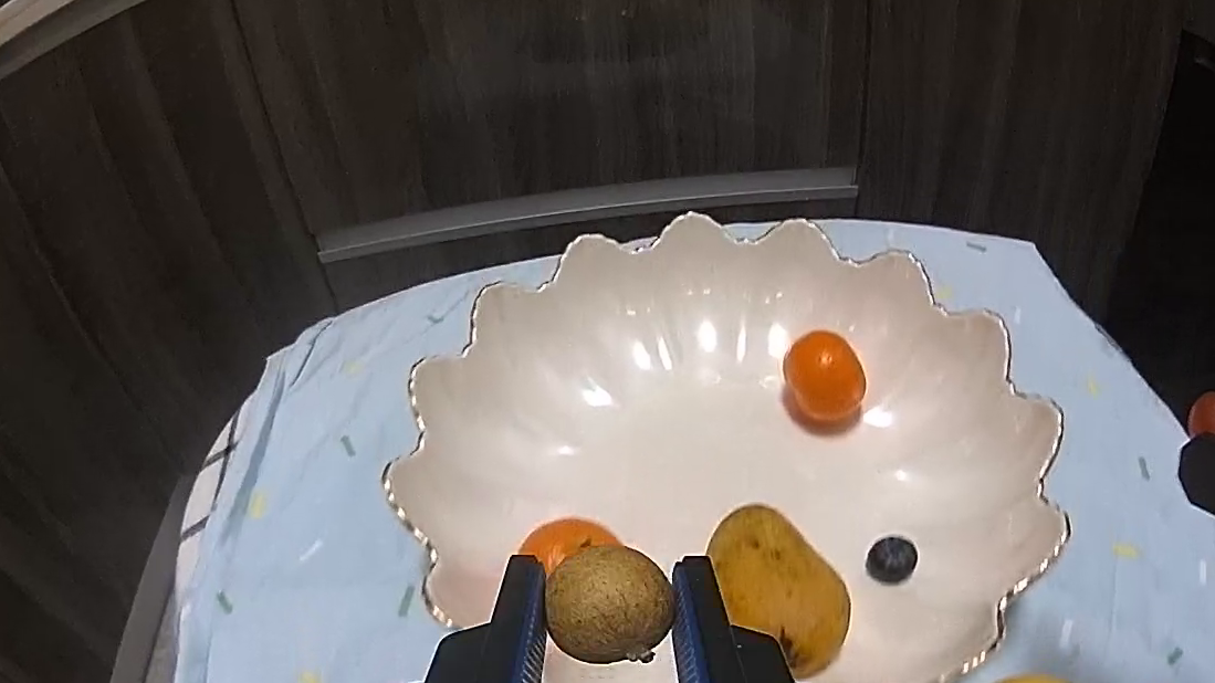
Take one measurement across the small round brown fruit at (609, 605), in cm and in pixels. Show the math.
Physical span ≈ 2.1 cm
Edge pixels: (606, 545), (613, 663)
Span in pixels = sqrt((613 - 606)^2 + (663 - 545)^2) = 118 px
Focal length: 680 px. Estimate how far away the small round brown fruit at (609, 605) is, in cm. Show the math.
Depth = focal length * physical span / span in pixels = 680 * 2.1 / 118 = 12.1 cm
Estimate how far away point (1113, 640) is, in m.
0.23
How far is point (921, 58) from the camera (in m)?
0.57
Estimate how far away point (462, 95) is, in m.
0.58
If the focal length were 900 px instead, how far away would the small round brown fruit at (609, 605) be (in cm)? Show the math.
Depth = focal length * physical span / span in pixels = 900 * 2.1 / 118 = 16.0 cm
